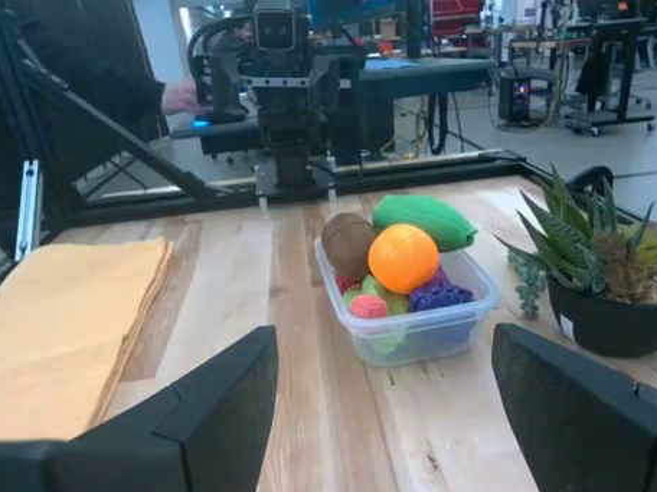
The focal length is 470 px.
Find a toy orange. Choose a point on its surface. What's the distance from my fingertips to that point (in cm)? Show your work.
Where the fingertips would meet: pixel (387, 341), depth ~ 10.9 cm
Toy orange: pixel (402, 251), depth ~ 34.8 cm
Forward = object depth - fingertip depth = 34.8 - 10.9 = 23.9 cm
Right of the fingertips ~ 3.4 cm
Down from the fingertips ~ -2.7 cm
Distance = sqrt(forward**2 + right**2 + down**2) = sqrt(23.9**2 + 3.4**2 + (-2.7)**2) = 24.3 cm
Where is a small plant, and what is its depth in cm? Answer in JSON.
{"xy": [610, 259], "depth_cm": 29.5}
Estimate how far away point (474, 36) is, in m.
5.233
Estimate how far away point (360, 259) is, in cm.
38.4
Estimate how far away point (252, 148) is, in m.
1.108
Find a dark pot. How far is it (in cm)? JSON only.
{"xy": [620, 330], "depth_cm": 31.9}
